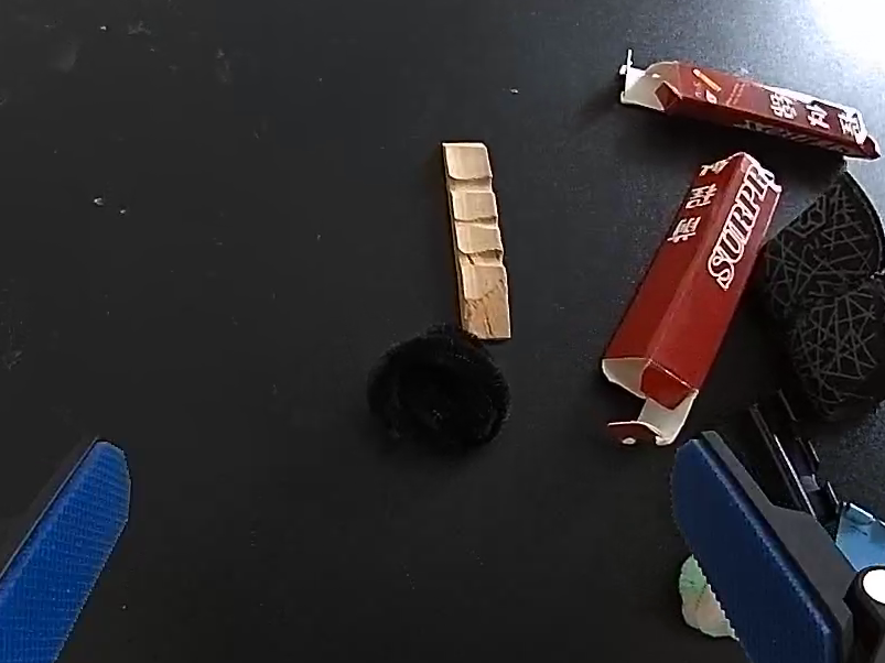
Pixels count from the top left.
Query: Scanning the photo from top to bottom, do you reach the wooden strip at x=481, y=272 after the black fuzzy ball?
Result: No
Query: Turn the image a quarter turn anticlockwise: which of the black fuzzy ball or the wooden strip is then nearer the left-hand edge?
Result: The wooden strip
